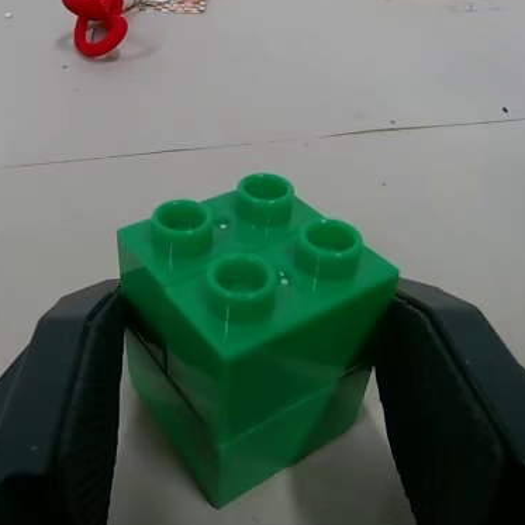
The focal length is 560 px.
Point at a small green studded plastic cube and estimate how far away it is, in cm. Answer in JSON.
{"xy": [256, 293], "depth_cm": 7.4}
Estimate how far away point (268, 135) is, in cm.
19.3
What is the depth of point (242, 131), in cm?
19.4
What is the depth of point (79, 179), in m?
0.166
